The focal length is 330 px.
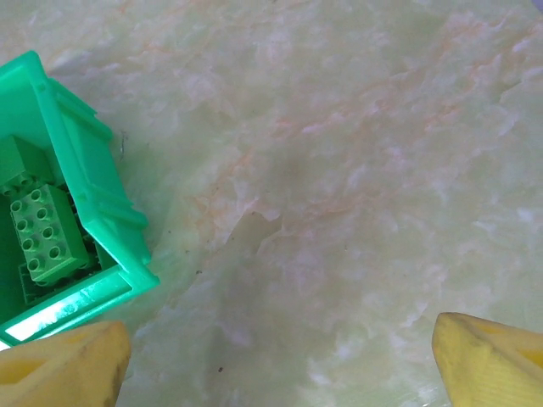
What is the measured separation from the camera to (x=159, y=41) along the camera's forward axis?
0.31 m

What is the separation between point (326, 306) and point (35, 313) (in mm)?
198

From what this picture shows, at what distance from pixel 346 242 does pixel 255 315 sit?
8.5cm

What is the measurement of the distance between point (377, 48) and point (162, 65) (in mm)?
194

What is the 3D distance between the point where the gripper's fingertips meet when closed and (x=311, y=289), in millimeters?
152

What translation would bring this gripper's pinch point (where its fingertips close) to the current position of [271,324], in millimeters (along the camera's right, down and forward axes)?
(-4, 51, 147)

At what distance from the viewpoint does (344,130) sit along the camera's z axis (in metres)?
0.27

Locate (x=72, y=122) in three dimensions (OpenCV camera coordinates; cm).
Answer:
(-14.8, -6.0, 24.0)

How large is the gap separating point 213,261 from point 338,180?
116mm

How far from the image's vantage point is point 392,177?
251 mm

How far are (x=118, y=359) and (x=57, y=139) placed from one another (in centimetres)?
17.6

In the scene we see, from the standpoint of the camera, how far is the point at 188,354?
0.796 feet

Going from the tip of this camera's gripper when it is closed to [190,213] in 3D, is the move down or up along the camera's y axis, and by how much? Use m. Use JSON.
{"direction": "up", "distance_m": 0.029}

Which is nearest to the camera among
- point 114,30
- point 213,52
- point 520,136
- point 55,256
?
point 55,256

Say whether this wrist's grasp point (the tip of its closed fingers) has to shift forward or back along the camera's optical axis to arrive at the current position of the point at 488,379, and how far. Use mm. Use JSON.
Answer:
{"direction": "back", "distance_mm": 23}

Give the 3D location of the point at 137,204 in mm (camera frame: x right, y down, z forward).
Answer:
(-114, 1, 277)

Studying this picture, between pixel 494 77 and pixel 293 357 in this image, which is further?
pixel 494 77

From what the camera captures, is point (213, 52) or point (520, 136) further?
point (213, 52)

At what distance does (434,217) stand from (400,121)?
0.262ft

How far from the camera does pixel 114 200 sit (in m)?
0.22

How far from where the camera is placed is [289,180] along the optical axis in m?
0.26

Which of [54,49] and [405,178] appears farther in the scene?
[54,49]

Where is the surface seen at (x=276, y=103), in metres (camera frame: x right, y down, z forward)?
(0.002, -0.086, 0.280)

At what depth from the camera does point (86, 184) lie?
0.660 feet

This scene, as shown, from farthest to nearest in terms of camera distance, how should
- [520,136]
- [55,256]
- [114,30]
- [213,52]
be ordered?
[114,30], [213,52], [520,136], [55,256]

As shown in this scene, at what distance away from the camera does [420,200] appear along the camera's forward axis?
0.801 ft

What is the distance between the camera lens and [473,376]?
7.6 centimetres
